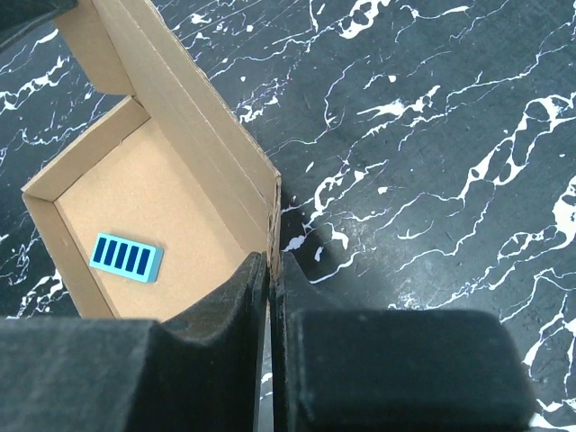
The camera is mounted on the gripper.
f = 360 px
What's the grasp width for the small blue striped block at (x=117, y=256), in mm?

Something like 29 millimeters.

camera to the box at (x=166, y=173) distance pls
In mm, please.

I'd say 309 millimeters.

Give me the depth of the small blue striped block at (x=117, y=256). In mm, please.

It's about 291 millimeters away.

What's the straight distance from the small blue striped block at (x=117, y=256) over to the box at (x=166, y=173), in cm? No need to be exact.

Around 8 centimeters.

